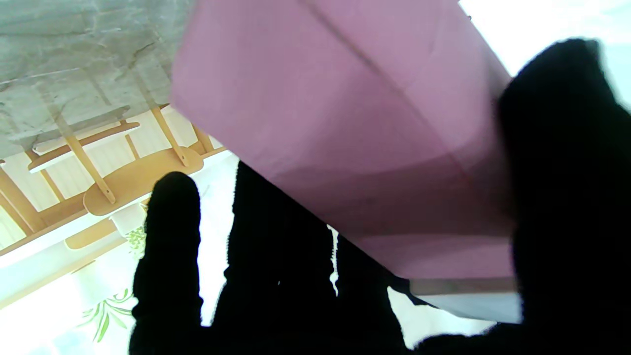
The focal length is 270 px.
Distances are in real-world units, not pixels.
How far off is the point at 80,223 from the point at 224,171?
0.706 ft

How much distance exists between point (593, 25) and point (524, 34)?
249mm

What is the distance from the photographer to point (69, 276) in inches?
14.43

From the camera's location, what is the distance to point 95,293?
37.4cm

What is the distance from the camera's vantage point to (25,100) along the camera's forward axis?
22.4 centimetres

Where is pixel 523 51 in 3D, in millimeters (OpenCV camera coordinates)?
(974, -581, 1206)

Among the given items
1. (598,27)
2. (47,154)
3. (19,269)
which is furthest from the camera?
(598,27)

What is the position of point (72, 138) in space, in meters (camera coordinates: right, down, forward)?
(-0.353, -0.061, 0.397)

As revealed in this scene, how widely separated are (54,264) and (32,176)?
0.419ft

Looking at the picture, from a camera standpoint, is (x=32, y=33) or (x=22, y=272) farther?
(x=22, y=272)

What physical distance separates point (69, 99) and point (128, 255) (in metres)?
0.234

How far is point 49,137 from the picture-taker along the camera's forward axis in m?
0.353

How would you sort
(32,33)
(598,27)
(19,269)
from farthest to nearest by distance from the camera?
(598,27) → (19,269) → (32,33)

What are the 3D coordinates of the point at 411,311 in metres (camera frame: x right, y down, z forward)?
(0.242, 0.312, 0.633)

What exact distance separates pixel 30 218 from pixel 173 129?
0.225 m

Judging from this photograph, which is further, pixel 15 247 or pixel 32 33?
pixel 15 247

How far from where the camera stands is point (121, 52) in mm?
219

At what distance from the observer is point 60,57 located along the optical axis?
0.186 m

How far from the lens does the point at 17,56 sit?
0.535 ft

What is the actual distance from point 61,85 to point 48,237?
258 millimetres

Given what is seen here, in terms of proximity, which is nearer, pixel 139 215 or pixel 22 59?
pixel 22 59

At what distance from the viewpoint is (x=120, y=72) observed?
0.253 metres

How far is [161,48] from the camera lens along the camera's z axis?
242 mm
